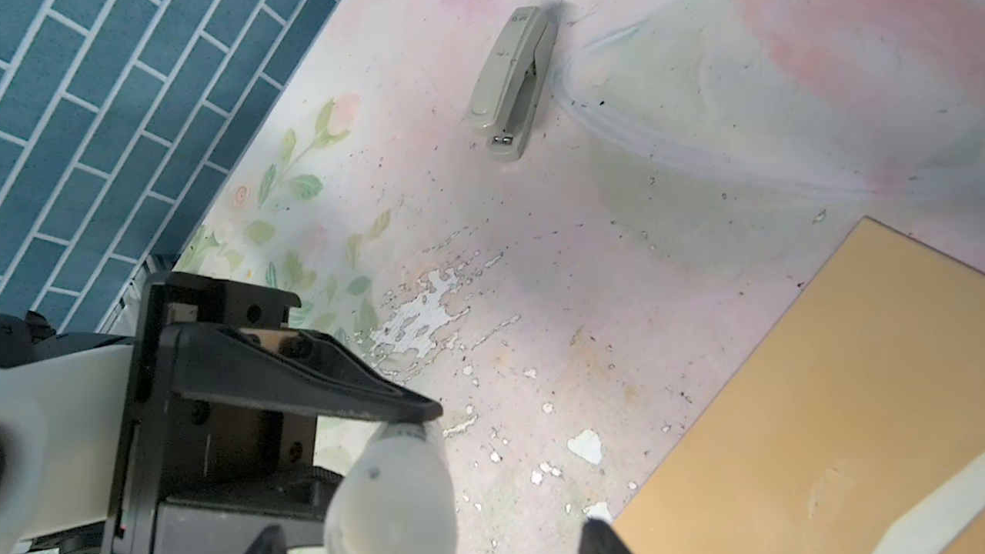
**Which horizontal way, in image terms, does the white strip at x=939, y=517 need to be moved to align with the gripper?**
Left.

**Moving the translucent white cap at x=390, y=514 horizontally to reach the white strip: right or left?**
Right.

**If a person carried the translucent white cap at x=390, y=514 to the white strip, would they be moving it farther from the camera or closer to the camera?**
Farther.

